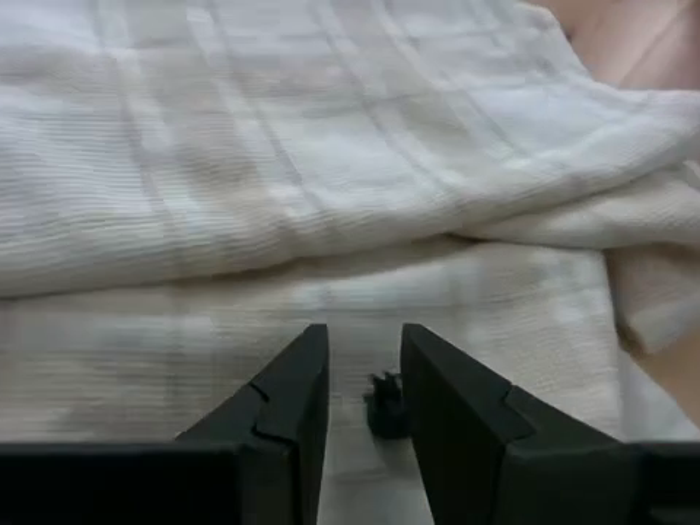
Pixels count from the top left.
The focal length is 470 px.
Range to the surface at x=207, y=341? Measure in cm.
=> 10.8 cm
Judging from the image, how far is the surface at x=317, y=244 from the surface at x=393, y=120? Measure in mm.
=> 64 mm
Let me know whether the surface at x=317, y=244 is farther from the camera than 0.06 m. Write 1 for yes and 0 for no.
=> 1
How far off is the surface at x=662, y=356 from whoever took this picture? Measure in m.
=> 0.149 m
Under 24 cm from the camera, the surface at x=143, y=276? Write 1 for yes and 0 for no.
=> 1
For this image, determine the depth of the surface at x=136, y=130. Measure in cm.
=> 12.6 cm
